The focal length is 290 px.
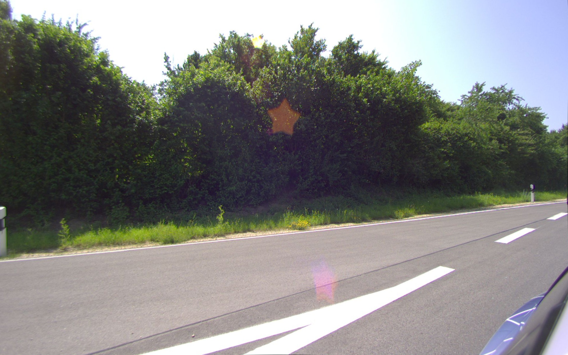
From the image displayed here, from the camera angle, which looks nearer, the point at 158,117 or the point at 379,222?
the point at 379,222

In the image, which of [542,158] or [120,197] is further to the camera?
[542,158]

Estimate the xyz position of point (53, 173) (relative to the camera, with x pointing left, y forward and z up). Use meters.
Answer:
(7.91, 10.26, 0.02)

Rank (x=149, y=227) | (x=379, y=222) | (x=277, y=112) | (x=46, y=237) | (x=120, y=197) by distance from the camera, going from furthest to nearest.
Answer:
(x=277, y=112) → (x=120, y=197) → (x=379, y=222) → (x=149, y=227) → (x=46, y=237)

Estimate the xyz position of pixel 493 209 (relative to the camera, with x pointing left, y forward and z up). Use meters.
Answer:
(-9.59, 13.18, -1.53)

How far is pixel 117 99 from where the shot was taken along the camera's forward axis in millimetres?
10885

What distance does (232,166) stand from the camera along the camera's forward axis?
13.2m

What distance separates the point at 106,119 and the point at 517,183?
3362 cm

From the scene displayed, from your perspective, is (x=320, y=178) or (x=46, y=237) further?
(x=320, y=178)

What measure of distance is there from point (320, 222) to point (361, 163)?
27.5ft

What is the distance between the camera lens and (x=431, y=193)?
59.8ft

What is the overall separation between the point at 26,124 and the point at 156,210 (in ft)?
18.2

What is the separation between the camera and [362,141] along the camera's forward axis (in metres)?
16.6

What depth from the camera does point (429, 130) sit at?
63.4 ft

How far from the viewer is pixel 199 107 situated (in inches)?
489

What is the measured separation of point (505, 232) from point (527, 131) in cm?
2895

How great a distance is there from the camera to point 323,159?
15927 mm

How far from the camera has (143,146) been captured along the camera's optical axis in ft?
38.4

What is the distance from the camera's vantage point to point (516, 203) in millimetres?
16499

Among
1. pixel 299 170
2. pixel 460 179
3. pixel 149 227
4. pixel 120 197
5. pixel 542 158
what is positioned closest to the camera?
pixel 149 227

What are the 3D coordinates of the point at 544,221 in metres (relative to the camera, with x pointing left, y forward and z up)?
(-8.91, 9.89, -1.52)

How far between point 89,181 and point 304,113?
9.76m

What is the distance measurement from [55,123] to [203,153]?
233 inches
